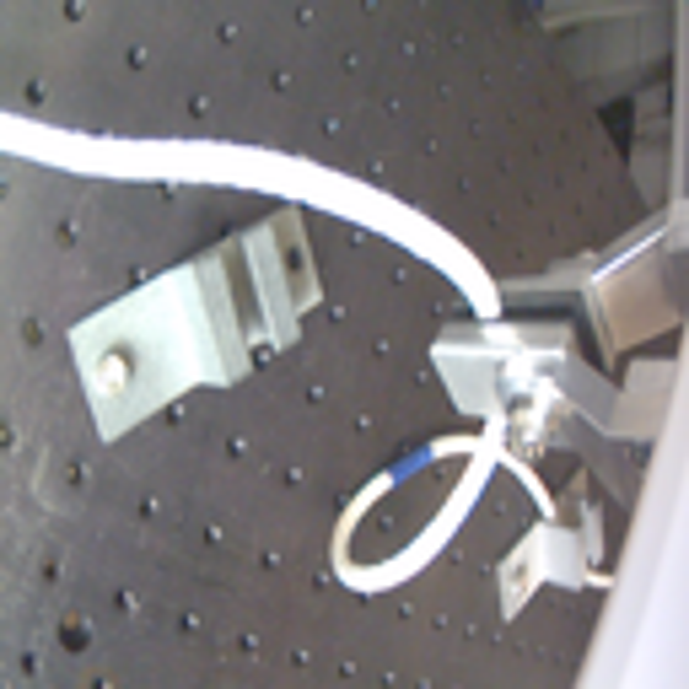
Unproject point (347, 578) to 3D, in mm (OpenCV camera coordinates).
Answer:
(3, 70, 217)

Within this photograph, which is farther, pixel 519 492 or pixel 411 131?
pixel 519 492

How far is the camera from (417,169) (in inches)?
9.69

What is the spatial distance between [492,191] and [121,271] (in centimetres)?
18.7

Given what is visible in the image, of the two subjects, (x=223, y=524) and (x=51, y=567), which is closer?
(x=51, y=567)

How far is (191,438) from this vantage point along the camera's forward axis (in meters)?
0.185

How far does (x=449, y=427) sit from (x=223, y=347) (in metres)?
0.131

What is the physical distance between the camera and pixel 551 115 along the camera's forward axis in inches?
12.34

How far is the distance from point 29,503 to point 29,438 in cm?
1.5

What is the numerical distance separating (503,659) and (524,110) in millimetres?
231

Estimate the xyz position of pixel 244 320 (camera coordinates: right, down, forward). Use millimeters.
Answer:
(-33, -6, 194)

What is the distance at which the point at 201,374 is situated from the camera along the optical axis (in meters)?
0.179

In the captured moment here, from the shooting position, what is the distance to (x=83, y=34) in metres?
0.161

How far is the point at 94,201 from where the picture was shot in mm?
165

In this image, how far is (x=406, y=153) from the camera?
0.242 metres

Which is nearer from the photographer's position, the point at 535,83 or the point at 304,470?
the point at 304,470

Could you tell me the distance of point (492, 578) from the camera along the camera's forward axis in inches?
11.05

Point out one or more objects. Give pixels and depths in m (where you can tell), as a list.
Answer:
- clip [191, 309]: 0.166 m
- cable [298, 185]
